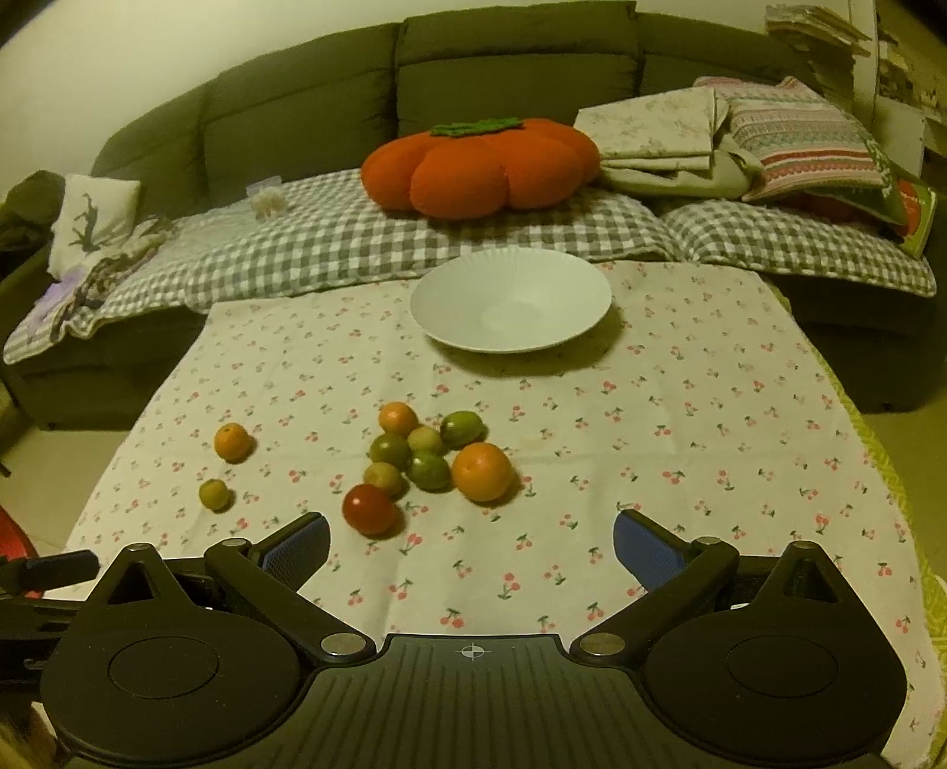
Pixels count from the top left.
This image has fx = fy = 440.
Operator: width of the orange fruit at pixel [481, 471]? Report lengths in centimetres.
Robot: Around 4.2 centimetres.
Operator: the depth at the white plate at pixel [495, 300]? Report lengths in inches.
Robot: Around 19.5 inches.
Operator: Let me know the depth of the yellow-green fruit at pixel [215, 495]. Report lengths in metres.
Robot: Around 0.321 metres.
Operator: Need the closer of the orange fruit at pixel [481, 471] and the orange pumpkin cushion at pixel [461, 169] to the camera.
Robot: The orange fruit.
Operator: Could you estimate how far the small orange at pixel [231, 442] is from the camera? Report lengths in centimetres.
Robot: Around 35.8 centimetres.
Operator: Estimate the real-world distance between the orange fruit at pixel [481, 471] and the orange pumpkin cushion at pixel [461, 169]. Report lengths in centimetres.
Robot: Around 40.0 centimetres.
